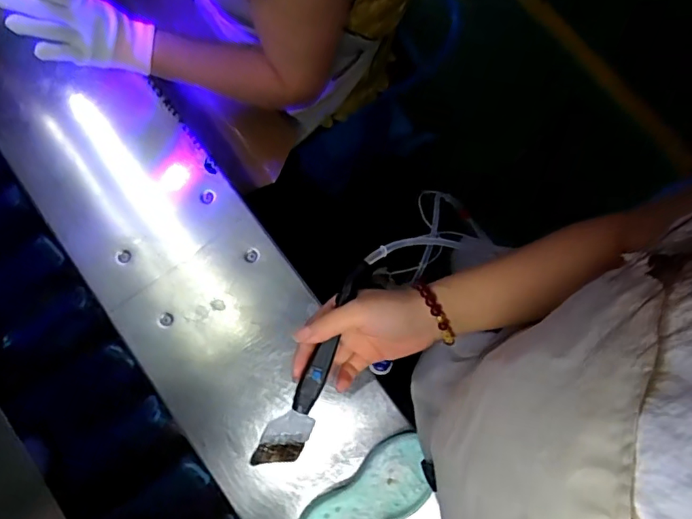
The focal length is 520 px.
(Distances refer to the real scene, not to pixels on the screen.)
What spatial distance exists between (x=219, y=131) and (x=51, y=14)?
1.060ft

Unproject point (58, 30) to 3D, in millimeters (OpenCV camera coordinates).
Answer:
(-316, -252, 571)

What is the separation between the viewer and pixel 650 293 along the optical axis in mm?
218

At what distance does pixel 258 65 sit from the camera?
2.192ft

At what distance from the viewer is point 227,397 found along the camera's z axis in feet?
2.207

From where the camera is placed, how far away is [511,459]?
0.838 ft

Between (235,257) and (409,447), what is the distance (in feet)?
1.102

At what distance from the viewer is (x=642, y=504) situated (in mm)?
188

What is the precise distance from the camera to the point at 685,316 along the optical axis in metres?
0.199

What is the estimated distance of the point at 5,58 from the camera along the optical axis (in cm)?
79.0

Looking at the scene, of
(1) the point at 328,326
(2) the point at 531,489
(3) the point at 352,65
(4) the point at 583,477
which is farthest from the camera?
(3) the point at 352,65

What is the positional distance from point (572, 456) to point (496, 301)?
0.680 feet

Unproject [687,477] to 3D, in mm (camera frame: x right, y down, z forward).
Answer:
(113, 73, 173)

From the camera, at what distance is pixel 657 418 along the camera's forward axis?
19.0 centimetres

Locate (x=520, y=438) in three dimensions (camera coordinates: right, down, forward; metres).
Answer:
(0.086, 0.088, 0.255)

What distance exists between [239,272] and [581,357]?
0.530 meters

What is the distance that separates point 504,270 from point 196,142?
1.672 ft

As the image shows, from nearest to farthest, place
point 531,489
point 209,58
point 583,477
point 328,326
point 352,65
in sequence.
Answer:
point 583,477, point 531,489, point 328,326, point 209,58, point 352,65

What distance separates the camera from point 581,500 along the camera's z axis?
0.673ft

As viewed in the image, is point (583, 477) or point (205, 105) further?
point (205, 105)

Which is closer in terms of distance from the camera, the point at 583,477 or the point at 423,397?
the point at 583,477

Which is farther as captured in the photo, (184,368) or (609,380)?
(184,368)

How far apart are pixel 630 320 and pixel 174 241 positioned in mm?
1183
